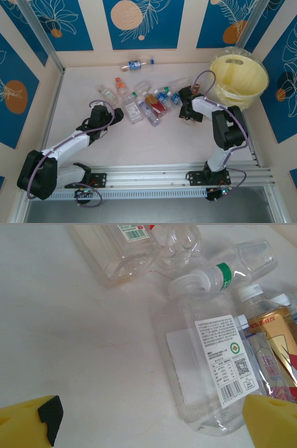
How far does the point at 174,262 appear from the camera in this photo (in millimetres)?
227

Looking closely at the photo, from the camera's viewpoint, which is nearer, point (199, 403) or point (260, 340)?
point (199, 403)

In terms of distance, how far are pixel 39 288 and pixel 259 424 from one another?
19.2cm

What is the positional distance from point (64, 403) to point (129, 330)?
92mm

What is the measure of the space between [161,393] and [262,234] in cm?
45.4

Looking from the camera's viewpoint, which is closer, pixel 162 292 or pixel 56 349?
pixel 56 349

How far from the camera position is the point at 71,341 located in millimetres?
168

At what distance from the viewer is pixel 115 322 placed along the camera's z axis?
19.3 centimetres

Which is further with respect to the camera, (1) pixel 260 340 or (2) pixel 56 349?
(1) pixel 260 340

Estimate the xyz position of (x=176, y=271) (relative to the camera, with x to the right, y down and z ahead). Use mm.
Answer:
(39, -92, 257)

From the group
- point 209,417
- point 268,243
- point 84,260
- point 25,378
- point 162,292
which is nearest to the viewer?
point 25,378

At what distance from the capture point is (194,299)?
18.5 centimetres

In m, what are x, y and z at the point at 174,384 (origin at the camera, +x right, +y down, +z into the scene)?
(0.029, 0.054, 0.206)

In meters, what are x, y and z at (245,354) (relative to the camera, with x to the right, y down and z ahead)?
(0.103, 0.019, 0.195)

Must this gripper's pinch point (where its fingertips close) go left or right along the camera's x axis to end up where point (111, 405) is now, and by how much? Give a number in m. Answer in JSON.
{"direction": "left", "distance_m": 0.037}

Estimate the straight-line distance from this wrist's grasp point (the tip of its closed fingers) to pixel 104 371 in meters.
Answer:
0.092

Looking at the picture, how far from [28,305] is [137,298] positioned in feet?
0.359

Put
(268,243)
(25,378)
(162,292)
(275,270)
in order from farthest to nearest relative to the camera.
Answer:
(275,270) > (268,243) > (162,292) > (25,378)

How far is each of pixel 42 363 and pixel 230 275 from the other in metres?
0.236

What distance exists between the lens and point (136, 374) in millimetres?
189

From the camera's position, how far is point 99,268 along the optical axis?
201 millimetres

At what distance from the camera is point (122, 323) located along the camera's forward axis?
19.6 cm

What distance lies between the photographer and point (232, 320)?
20.1 cm

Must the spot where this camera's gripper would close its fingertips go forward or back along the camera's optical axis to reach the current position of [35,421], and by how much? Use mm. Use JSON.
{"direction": "back", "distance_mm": 19}

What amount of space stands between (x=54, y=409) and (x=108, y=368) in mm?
89

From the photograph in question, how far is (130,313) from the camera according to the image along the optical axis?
205mm

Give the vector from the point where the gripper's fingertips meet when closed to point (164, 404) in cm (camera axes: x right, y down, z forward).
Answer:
(1.5, 3.8, 10.1)
